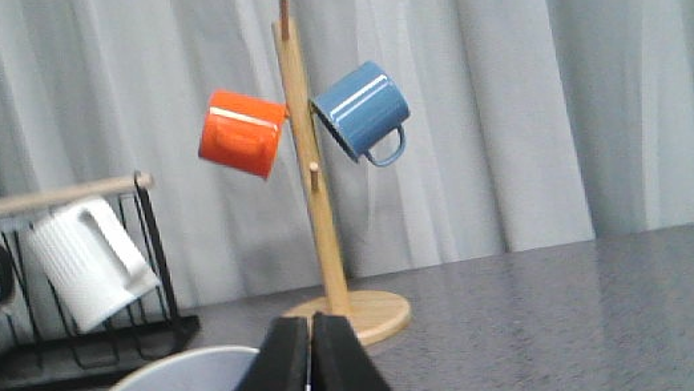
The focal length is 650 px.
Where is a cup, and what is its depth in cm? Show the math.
Location: (362, 108)
Opposite edges: (337, 141), (401, 95)
Apparent size = sqrt((401 - 337)^2 + (141 - 95)^2) = 79 px
True size: about 7.3 cm
Depth = focal length * true size / apparent size = 650 * 7.3 / 79 = 60.1 cm
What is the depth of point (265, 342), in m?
0.101
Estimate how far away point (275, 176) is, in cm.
79.3
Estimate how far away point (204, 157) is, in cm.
61.4
